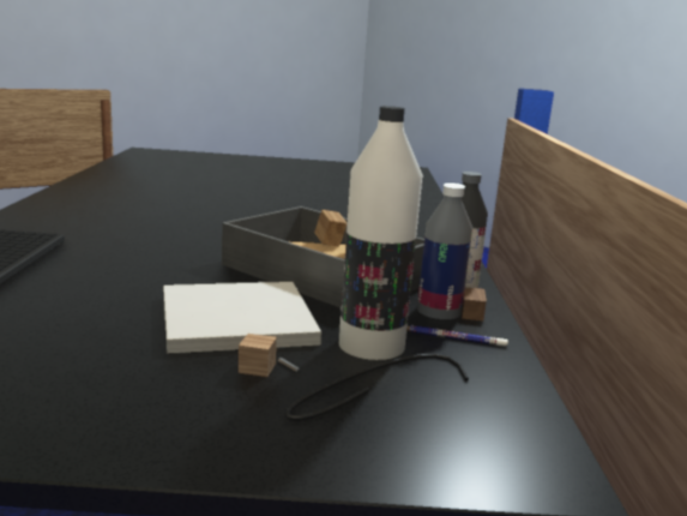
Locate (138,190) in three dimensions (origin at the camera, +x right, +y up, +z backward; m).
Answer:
(-0.506, 0.167, -1.683)

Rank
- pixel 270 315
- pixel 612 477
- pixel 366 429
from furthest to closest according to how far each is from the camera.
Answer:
pixel 612 477, pixel 270 315, pixel 366 429

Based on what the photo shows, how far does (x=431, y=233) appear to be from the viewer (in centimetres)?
99.0

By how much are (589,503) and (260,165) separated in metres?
1.660

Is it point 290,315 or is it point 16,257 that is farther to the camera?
point 16,257

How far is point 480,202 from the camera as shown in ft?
3.499

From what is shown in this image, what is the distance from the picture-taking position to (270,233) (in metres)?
1.256

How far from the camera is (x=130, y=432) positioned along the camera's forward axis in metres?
0.675

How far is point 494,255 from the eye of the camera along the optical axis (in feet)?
7.496

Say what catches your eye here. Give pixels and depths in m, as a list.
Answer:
- bottle (445, 257): 0.985 m
- box (235, 316): 0.921 m
- block (330, 228): 1.167 m

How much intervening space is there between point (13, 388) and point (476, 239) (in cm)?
68.0

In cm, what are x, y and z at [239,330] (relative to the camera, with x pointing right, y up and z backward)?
(-13.4, -9.4, -87.7)

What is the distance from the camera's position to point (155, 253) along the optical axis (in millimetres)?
1218

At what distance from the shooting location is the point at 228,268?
1169mm

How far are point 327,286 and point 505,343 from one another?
278 mm

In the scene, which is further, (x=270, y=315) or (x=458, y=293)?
(x=458, y=293)

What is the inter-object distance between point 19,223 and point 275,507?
983 mm

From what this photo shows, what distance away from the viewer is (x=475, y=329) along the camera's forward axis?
0.985 m
